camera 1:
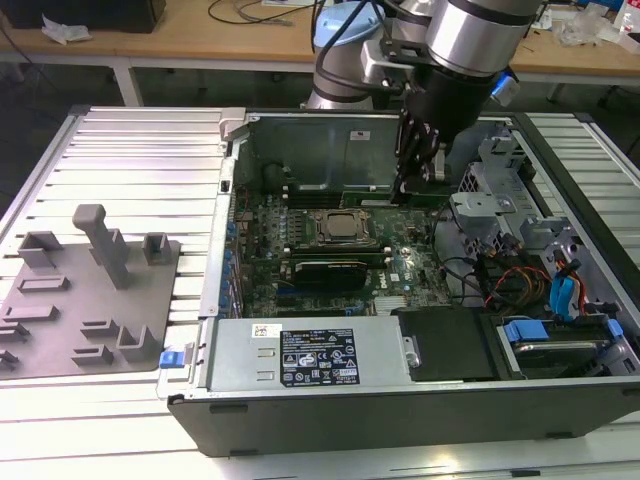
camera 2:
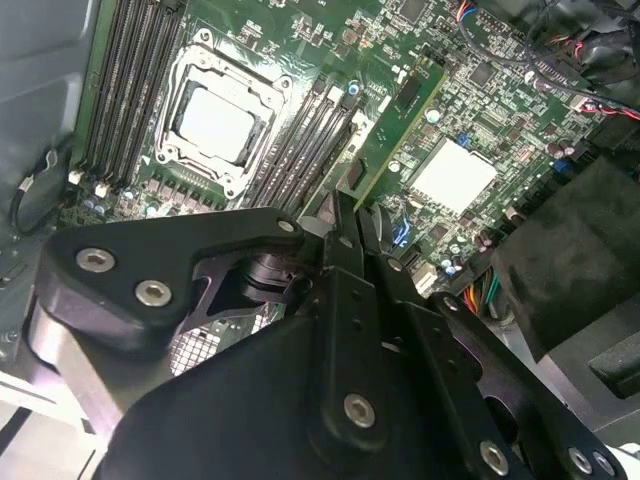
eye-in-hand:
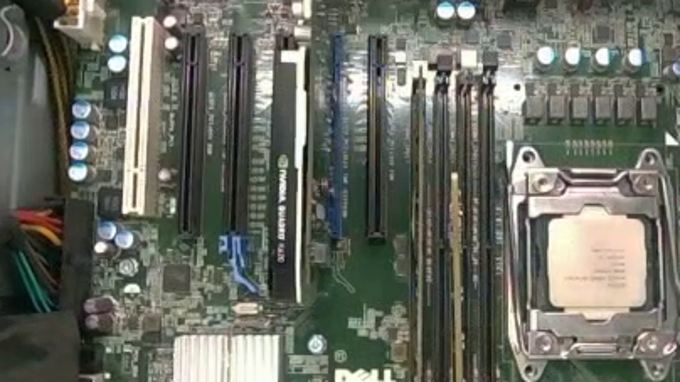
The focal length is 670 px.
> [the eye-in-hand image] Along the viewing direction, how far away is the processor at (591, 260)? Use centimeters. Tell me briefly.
Approximately 28.9 cm.
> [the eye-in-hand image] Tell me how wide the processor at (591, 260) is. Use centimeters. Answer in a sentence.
It's about 4.4 cm across.
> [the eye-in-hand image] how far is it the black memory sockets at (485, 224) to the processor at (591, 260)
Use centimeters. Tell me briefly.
4.8 cm or so.
